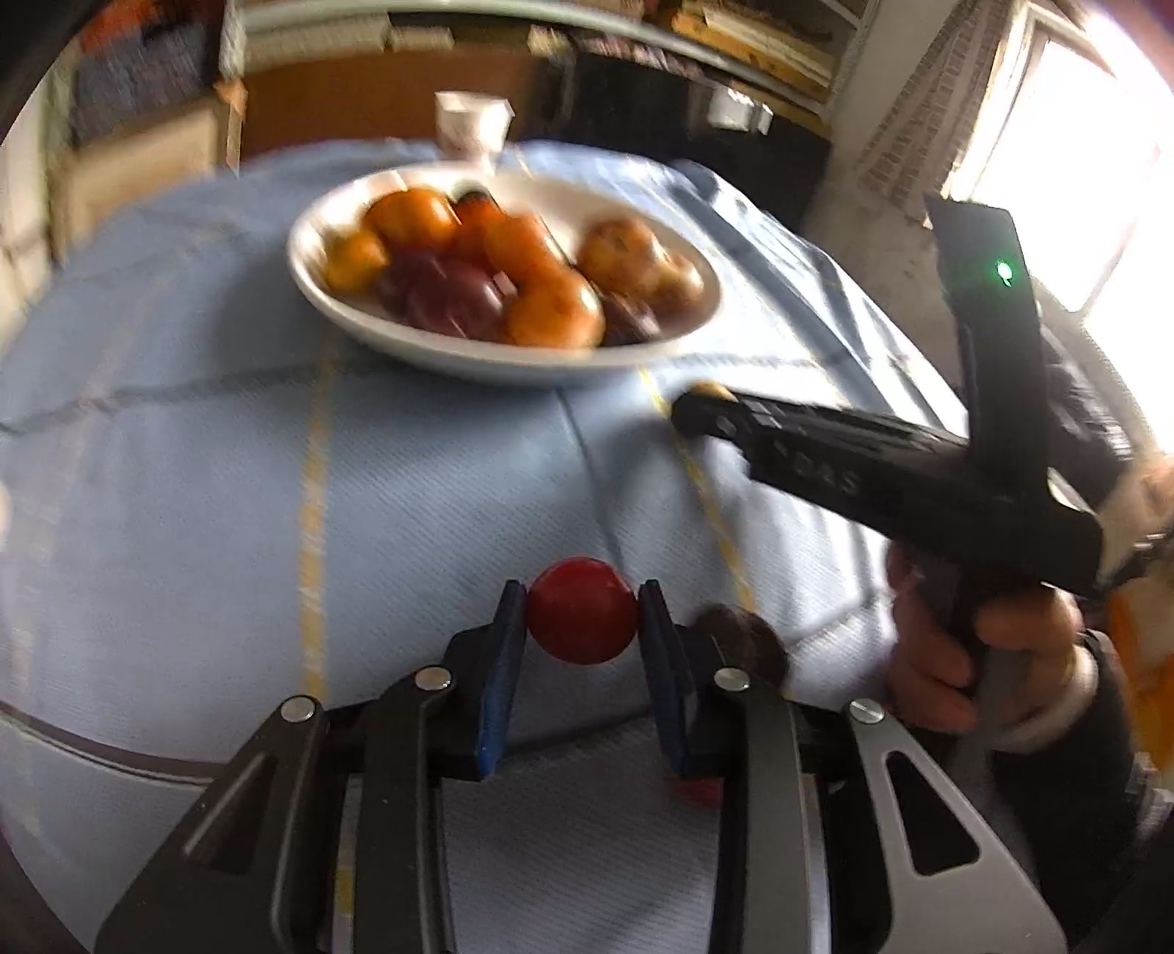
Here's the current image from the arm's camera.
Compared with the white paper cup, the small red fruit at (580, 610) is, in distance from the camera, closer.
Compared with the white bowl at (569, 207), the small red fruit at (580, 610) is, in distance from the camera, closer.
the on-screen vertical direction for getting the small red fruit at (580, 610) to the white paper cup is up
the on-screen vertical direction for getting the white bowl at (569, 207) to the small red fruit at (580, 610) is down
